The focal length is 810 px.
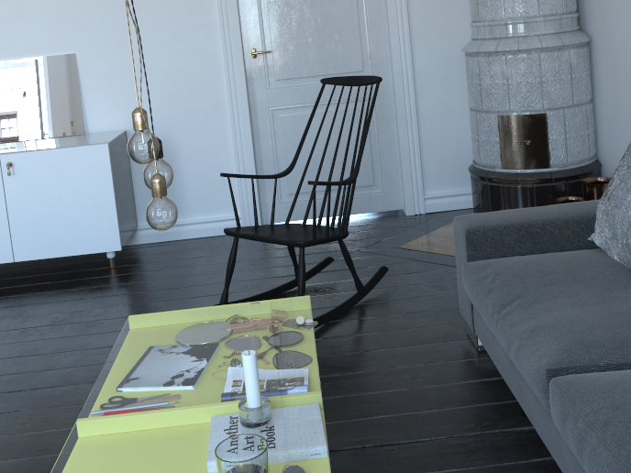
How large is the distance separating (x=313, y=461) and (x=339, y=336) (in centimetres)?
756

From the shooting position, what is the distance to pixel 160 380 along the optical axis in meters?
9.16

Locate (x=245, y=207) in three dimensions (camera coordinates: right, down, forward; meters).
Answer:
(-0.44, -0.18, 5.14)

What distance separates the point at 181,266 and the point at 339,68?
156 centimetres

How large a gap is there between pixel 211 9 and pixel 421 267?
2.04 metres

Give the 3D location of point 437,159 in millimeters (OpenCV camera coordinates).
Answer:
(780, -486, 5142)

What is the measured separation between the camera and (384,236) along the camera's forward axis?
4788 mm

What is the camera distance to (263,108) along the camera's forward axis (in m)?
5.06

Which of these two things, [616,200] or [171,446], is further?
[171,446]

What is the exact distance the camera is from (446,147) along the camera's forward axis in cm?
512

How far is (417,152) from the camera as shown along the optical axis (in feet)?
16.7

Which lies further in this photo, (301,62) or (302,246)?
(301,62)

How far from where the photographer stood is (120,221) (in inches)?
361

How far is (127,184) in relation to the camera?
30.9 ft

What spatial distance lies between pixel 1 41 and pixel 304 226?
240 centimetres

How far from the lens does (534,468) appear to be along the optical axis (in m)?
2.41

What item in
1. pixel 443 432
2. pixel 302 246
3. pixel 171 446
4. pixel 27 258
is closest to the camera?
pixel 443 432

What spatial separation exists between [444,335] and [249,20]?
8.23ft

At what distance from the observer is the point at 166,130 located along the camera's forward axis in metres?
5.01

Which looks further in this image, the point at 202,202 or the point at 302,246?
the point at 202,202

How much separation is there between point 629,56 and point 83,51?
10.3 feet

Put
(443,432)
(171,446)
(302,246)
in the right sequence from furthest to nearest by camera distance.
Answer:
(171,446) → (302,246) → (443,432)

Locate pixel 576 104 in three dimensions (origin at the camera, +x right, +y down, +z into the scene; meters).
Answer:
(1.45, -0.73, 4.43)
